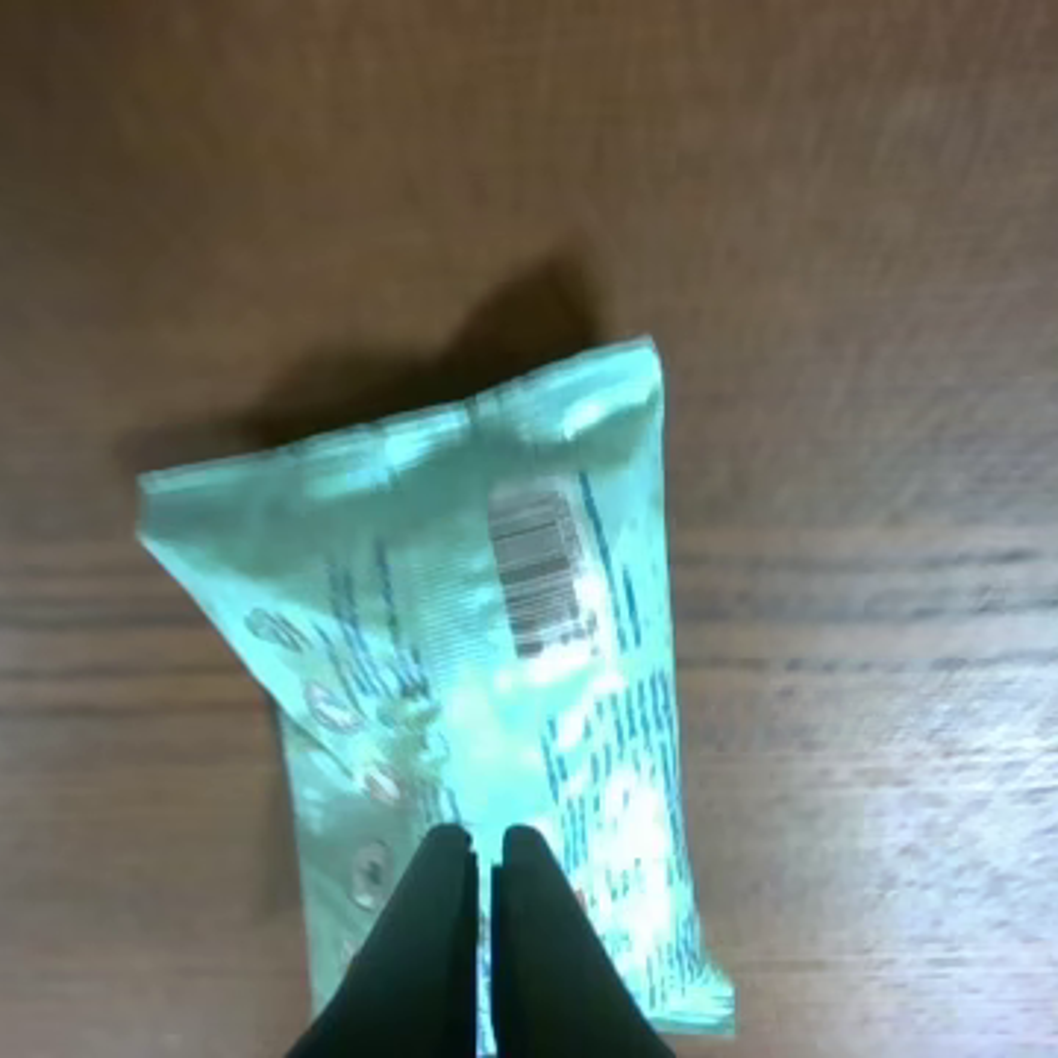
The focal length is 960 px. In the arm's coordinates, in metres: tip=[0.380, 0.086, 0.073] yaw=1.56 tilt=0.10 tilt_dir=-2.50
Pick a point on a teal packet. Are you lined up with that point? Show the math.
Teal packet: pixel (412, 556)
Spot straight below the gripper: (502, 624)
Offset right in the picture: about -0.014 m
Offset up in the picture: about 0.010 m
Picture right, in the arm's axes = (cos(yaw), sin(yaw)) = (cos(1.56), sin(1.56)) = (0.011, 1.000)
Picture up, in the arm's axes = (-sin(yaw), cos(yaw)) = (-1.000, 0.011)
Move = offset right * picture right + offset up * picture up = -0.014 * (0.011, 1.000) + 0.010 * (-1.000, 0.011) = (-0.010, -0.014) m
New position = tip + move = (0.380, 0.086) + (-0.010, -0.014) = (0.370, 0.072) m
Length of the move = sqrt((-0.010)^2 + (-0.014)^2) = 0.017 m
Lined up (within 0.02 m)? 0.017 < 0.02, so yes
